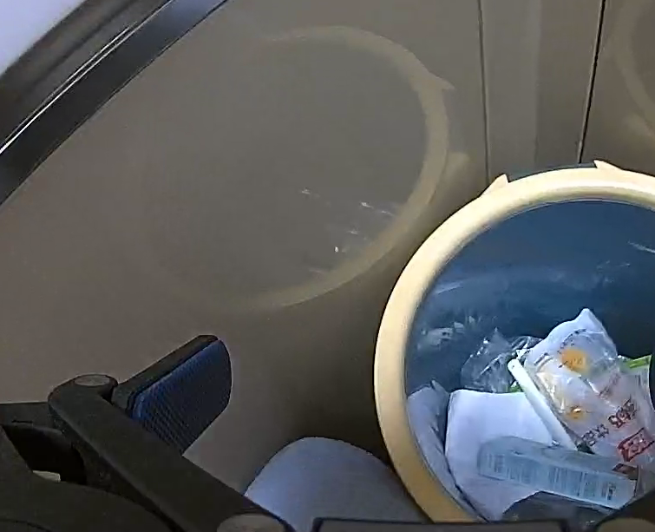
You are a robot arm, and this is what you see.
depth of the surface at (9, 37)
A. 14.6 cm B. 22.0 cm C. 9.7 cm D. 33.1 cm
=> A
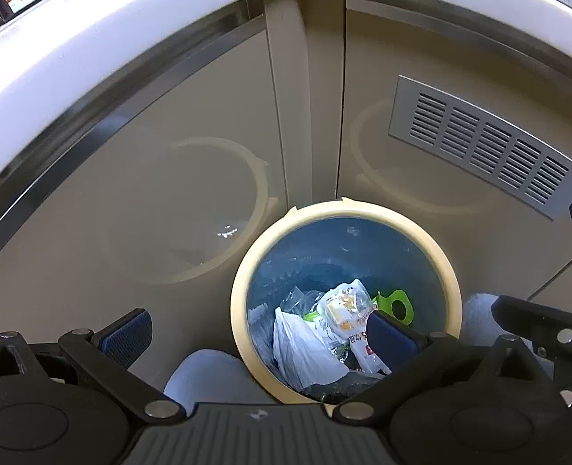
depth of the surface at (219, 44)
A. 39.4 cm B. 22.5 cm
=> B
